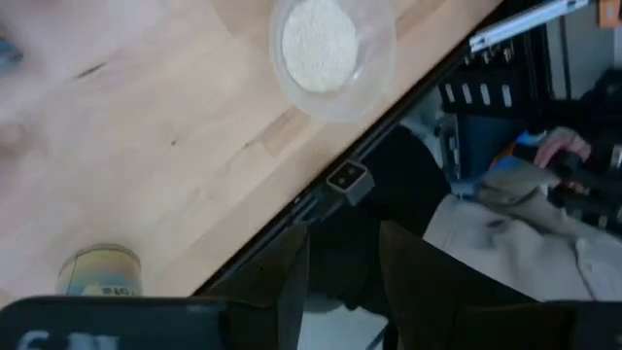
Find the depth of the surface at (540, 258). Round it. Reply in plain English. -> The camera is 51 cm from the surface at (540, 258).
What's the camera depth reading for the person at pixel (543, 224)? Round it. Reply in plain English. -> About 62 cm from the camera.
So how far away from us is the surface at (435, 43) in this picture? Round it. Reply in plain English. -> 46 cm.
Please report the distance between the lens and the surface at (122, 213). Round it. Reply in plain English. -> Depth: 30 cm.
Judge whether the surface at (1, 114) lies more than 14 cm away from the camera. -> Yes
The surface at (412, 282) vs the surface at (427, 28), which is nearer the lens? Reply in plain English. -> That's the surface at (412, 282).
